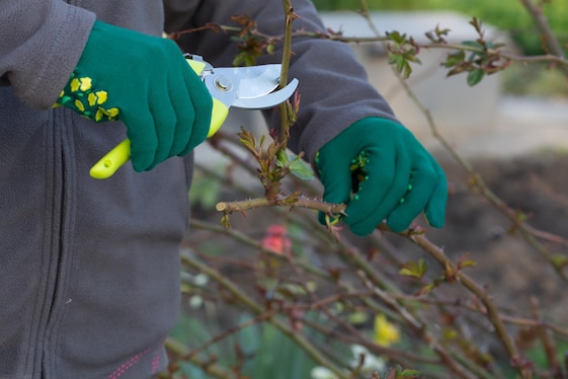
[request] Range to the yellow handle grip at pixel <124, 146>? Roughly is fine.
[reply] Roughly 4 ft from the viewpoint.
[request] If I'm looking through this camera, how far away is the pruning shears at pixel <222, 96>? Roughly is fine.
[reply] Estimated at 4 ft.
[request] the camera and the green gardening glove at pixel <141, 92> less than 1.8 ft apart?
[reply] No
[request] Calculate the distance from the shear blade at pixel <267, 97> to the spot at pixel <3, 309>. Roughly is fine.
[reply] It comes to 1 ft.
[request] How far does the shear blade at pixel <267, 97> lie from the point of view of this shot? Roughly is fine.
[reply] 4 ft from the camera.
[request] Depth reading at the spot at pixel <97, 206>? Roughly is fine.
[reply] 4 ft or so.
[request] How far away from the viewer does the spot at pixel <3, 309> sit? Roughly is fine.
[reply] It's 4 ft away.
